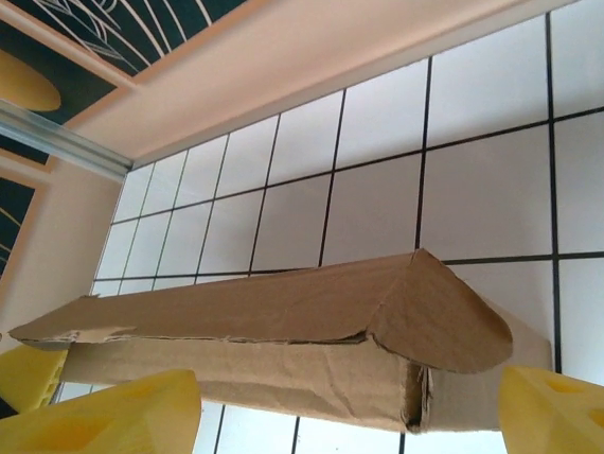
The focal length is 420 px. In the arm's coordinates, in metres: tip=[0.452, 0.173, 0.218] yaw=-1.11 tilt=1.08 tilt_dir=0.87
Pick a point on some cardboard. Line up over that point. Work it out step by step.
Cardboard: at (385, 343)
Where the gripper would land: (445, 405)
Offset right in the picture ≈ 0.002 m
Offset up in the picture ≈ 0.013 m
Picture right, in the arm's axes = (cos(yaw), sin(yaw)) = (cos(-1.11), sin(-1.11)) = (0.445, -0.896)
Picture up, in the arm's axes = (-sin(yaw), cos(yaw)) = (0.896, 0.445)
Move = offset right · picture right + offset up · picture up = 0.002 · (0.445, -0.896) + 0.013 · (0.896, 0.445) = (0.013, 0.004) m
Goal = tip + move = (0.452, 0.173) + (0.013, 0.004) = (0.465, 0.177) m
Length of the move = √(0.013² + 0.004²) = 0.014 m
Lined up before the move (within 0.02 m)? 0.014 < 0.02, so yes
